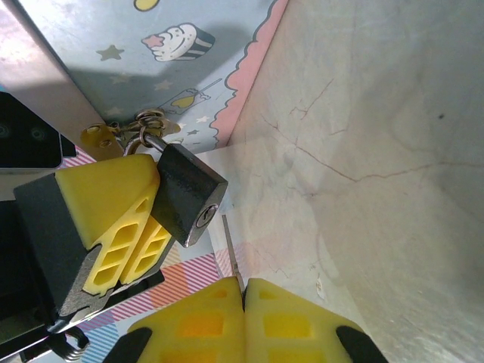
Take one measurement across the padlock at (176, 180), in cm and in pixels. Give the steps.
Physical size: about 3.1 cm
Endpoints: (151, 213), (196, 156)
Size in pixels = sqrt((196 - 151)^2 + (213 - 156)^2) = 73 px
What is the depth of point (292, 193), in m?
0.111
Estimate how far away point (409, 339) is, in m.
0.065
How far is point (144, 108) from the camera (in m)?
0.114
